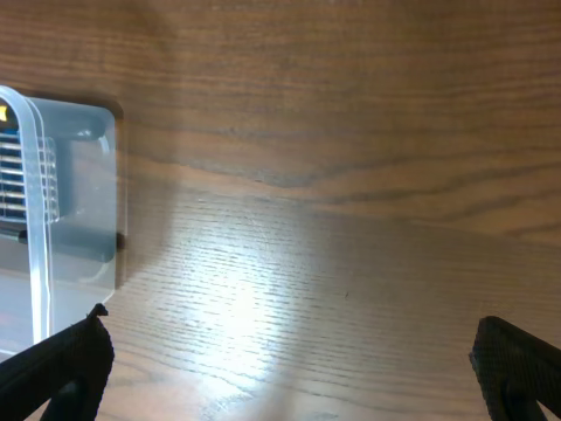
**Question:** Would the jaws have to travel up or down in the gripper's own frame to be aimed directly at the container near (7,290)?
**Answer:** down

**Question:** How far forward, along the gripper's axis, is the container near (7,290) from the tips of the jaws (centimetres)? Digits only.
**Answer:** 21.7

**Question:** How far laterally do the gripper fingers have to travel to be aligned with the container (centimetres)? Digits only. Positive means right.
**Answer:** -26.7

